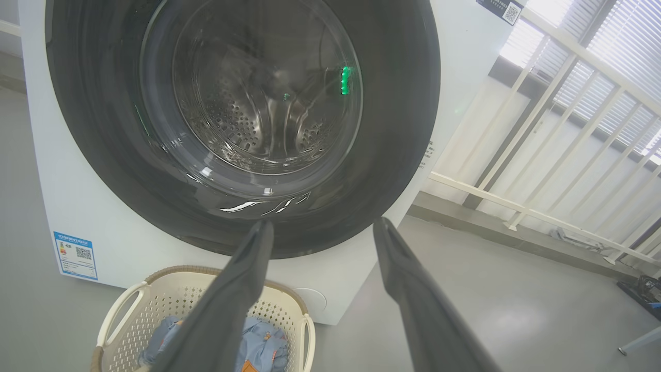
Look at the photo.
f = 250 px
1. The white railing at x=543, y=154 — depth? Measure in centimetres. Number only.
146.5
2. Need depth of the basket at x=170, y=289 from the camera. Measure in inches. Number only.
18.4
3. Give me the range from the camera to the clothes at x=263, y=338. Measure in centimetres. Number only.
45.4
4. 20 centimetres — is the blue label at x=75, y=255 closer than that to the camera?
no
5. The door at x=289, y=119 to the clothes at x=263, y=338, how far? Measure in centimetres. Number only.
38.8
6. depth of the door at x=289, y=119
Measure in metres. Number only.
0.410
